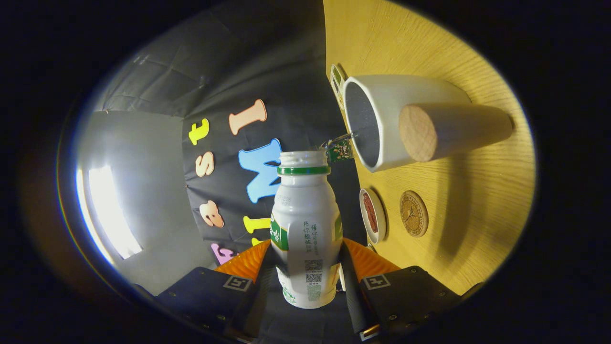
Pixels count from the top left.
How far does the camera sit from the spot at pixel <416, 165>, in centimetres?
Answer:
18.1 centimetres
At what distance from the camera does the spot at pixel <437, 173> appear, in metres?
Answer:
0.137 metres
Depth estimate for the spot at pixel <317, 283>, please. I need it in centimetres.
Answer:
10.0 centimetres
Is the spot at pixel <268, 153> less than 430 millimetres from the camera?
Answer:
Nope
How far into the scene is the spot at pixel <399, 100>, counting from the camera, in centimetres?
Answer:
8.1 centimetres
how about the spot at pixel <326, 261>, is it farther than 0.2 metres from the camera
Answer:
Nope
